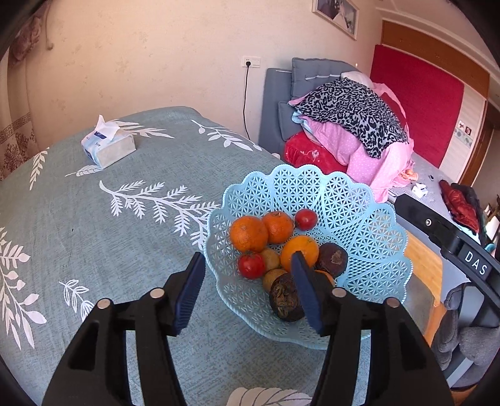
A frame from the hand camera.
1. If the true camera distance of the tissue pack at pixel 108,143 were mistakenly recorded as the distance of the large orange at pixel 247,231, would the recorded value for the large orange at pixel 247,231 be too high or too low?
too high
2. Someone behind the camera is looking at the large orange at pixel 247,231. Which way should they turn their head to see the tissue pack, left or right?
left
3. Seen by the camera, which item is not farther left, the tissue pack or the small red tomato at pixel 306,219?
the small red tomato
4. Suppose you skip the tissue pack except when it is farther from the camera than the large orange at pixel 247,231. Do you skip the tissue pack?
no
